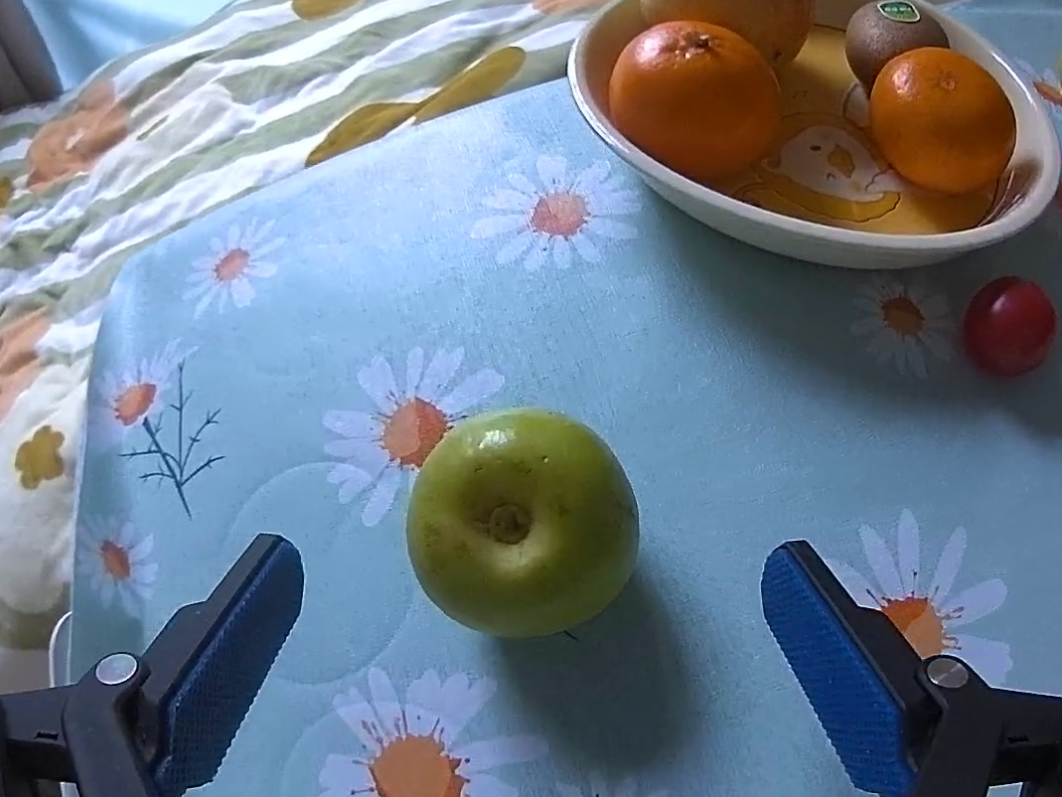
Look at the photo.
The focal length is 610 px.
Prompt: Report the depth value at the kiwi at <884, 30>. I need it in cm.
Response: 19.5 cm.

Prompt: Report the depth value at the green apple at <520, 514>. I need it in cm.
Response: 12.1 cm.

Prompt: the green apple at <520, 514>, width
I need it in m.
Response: 0.049 m.

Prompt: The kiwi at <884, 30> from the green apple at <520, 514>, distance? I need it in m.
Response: 0.239 m.

